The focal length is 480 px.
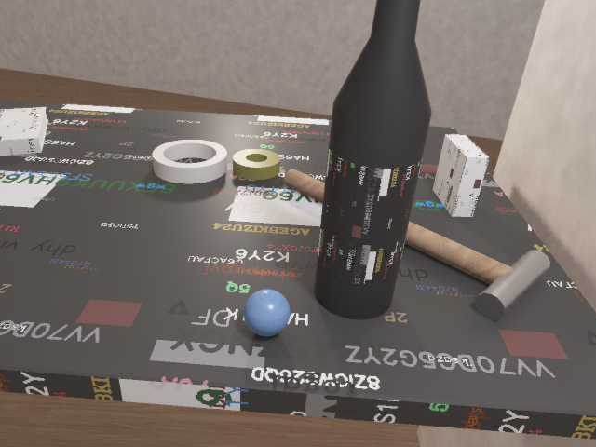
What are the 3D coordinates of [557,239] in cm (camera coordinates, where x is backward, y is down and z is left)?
(-74.6, 2.4, -38.8)

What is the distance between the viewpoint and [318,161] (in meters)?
0.754

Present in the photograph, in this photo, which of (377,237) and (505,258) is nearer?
(377,237)

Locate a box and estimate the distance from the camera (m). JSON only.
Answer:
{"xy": [460, 175], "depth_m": 0.601}

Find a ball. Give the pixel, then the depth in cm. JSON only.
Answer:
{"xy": [266, 312], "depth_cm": 39.4}

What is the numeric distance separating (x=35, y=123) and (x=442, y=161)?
627 mm

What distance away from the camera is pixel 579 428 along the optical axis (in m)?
0.381

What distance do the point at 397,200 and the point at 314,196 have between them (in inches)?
9.80

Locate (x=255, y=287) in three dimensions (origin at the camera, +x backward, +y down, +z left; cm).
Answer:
(-47.4, 6.3, 4.2)

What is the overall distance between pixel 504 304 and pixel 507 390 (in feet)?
0.277

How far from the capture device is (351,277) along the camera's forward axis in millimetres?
422

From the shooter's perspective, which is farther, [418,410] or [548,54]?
[548,54]

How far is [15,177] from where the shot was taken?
25.33 inches

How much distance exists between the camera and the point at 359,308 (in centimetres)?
43.7

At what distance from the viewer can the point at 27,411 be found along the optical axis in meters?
1.357

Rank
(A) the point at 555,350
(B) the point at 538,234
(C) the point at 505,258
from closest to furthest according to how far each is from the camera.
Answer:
(A) the point at 555,350
(C) the point at 505,258
(B) the point at 538,234

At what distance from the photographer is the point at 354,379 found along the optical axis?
0.383 metres

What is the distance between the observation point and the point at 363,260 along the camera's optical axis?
411mm

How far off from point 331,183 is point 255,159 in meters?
0.343
